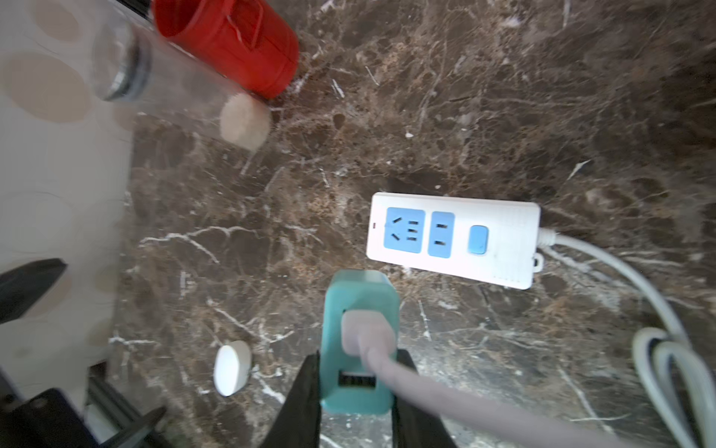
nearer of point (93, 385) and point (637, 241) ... Point (637, 241)
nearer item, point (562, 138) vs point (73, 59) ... Point (562, 138)
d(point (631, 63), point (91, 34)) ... 0.803 metres
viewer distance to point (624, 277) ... 0.175 metres
